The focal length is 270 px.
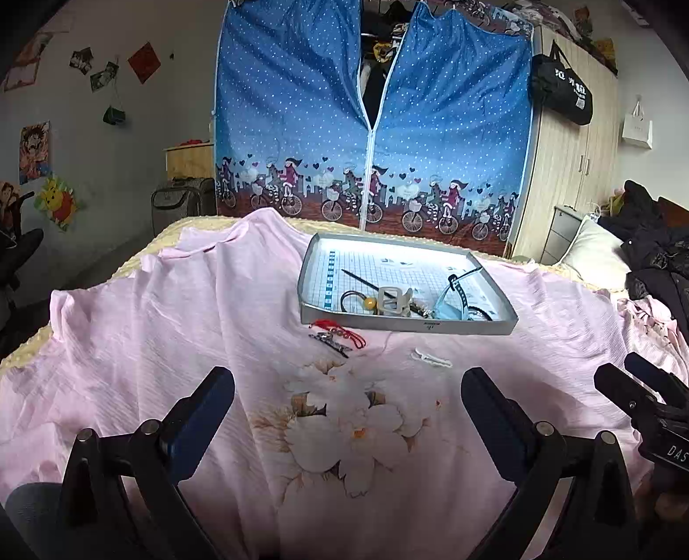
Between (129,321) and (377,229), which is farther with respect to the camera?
(377,229)

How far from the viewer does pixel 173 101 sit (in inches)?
68.78

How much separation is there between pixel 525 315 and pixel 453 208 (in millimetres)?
825

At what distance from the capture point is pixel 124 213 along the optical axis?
5.282 feet

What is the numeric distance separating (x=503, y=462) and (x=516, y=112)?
1384 mm

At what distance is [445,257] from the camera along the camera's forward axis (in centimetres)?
56.9

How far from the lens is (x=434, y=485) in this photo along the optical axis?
0.156 meters

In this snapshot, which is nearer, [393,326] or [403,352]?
[403,352]

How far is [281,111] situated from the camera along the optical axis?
1.003 meters

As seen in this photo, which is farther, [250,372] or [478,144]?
[478,144]

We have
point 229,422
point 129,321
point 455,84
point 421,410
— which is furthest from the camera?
point 455,84

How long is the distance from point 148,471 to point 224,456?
0.131 m

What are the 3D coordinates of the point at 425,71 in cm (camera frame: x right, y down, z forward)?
(34.4, -89.6, 86.6)

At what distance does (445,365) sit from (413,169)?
3.151 ft

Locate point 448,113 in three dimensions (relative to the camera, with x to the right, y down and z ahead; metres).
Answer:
(0.448, -0.722, 0.945)

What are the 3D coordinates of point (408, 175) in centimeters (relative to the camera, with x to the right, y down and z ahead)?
(27.2, -44.6, 107.5)

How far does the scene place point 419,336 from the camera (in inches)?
14.22

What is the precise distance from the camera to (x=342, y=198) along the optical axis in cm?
116.4

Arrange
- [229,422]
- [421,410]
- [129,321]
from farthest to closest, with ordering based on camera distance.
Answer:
[129,321] > [421,410] > [229,422]

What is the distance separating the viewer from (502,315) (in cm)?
41.2

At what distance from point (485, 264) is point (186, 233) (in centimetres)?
73.9

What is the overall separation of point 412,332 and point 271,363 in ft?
0.666

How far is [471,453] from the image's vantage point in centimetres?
18.1
